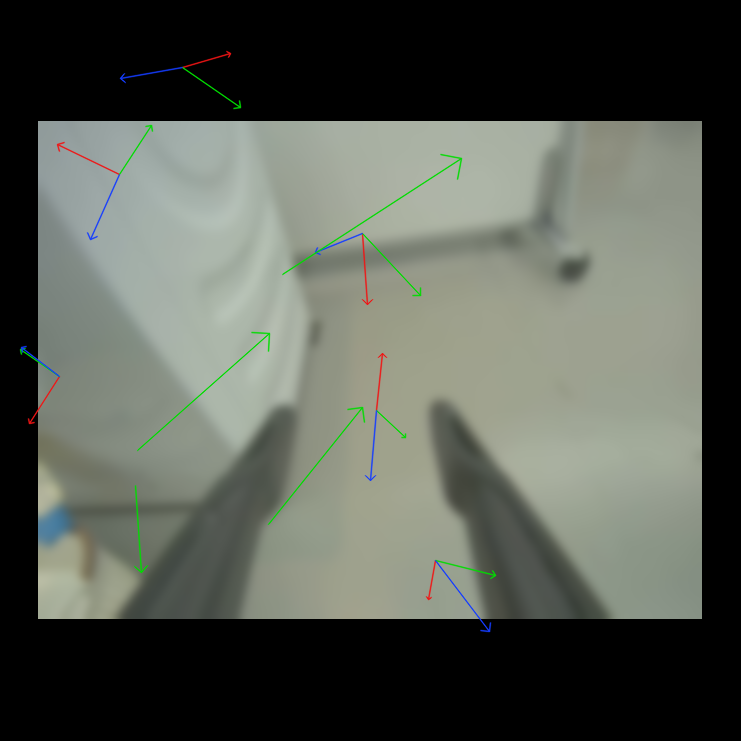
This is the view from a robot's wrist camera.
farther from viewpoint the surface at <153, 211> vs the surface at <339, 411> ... The surface at <339, 411>
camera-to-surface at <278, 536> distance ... 460 mm
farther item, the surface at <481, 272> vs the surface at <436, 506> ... The surface at <481, 272>
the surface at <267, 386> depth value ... 471 mm
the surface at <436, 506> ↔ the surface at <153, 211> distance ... 447 mm
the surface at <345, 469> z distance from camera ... 512 mm
